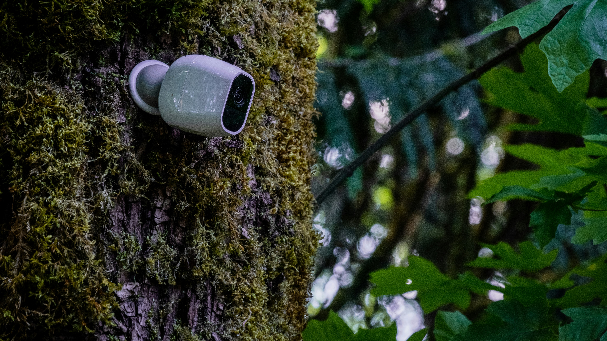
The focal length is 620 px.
How wide is the white security camera, for grasping purposes? I need it in centimetres.
6.1 cm
At what distance from the camera does the black lens panel appear? I need it in centimetres.
50.2 cm
What's your best estimate of how long the black lens panel is? I need it in centimetres.
4.7 cm
